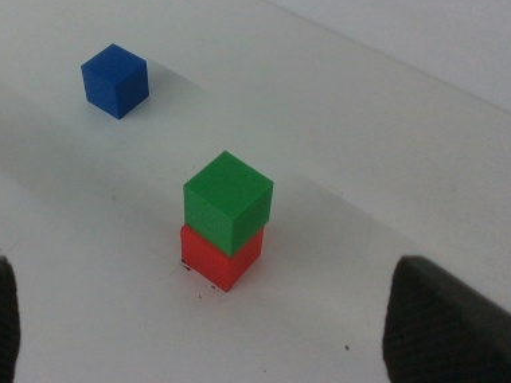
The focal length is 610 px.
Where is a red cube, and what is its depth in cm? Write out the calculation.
Position in the image: (221, 268)
Edges: (182, 257), (255, 259)
Apparent size = √((255 - 182)² + (259 - 257)²) = 73 px
Real size ≈ 6.3 cm
Distance from the camera = focal length × real size / apparent size = 610 × 6.3 / 73 = 52.6 cm
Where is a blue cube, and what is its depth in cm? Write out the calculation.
Position in the image: (113, 69)
Edges: (89, 102), (140, 59)
Apparent size = √((140 - 89)² + (102 - 59)²) = 67 px
Real size ≈ 7.5 cm
Distance from the camera = focal length × real size / apparent size = 610 × 7.5 / 67 = 68.3 cm
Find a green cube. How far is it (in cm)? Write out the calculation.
Position in the image: (227, 192)
Edges: (201, 234), (252, 168)
Apparent size = √((252 - 201)² + (234 - 168)²) = 83 px
Real size ≈ 6.7 cm
Distance from the camera = focal length × real size / apparent size = 610 × 6.7 / 83 = 49.2 cm
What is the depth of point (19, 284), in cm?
53.0
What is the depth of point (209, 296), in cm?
51.7
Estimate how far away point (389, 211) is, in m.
0.57
